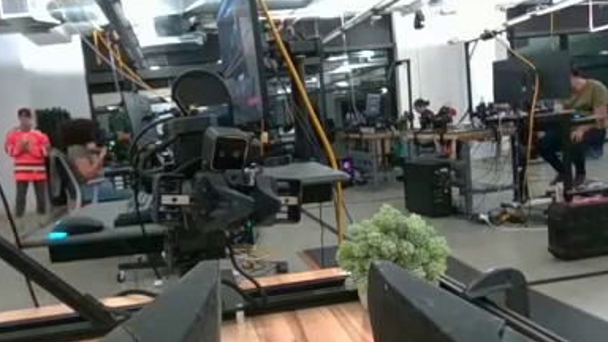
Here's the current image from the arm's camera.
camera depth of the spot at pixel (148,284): 0.94 m
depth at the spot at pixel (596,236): 3.59 m
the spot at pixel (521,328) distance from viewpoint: 0.61 m
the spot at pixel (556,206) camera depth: 3.60 m
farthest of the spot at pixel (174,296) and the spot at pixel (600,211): The spot at pixel (600,211)
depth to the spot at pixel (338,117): 5.41 m
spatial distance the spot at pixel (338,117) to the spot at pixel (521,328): 4.86 m
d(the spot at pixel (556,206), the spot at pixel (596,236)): 0.32 m
